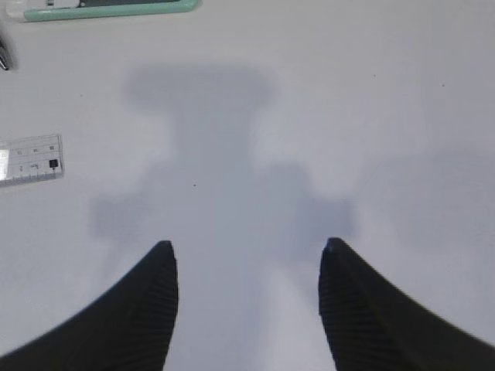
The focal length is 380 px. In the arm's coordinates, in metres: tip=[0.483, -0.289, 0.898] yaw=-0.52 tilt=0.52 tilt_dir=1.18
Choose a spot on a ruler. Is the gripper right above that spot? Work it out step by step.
Ruler: at (29, 160)
Going straight down, the gripper lands at: (256, 228)
Offset right in the picture ≈ -0.148 m
Offset up in the picture ≈ 0.045 m
Picture right, in the arm's axes = (cos(yaw), sin(yaw)) = (cos(-0.52), sin(-0.52)) = (0.868, -0.497)
Picture up, in the arm's axes = (-sin(yaw), cos(yaw)) = (0.497, 0.868)
Move = offset right × picture right + offset up × picture up = -0.148 × (0.868, -0.497) + 0.045 × (0.497, 0.868) = (-0.106, 0.113) m
Target = tip + move = (0.483, -0.289) + (-0.106, 0.113) = (0.377, -0.176) m
Length of the move = √((-0.106)² + 0.113²) = 0.155 m
Lined up (within 0.02 m)? 0.155 ≥ 0.02, so no
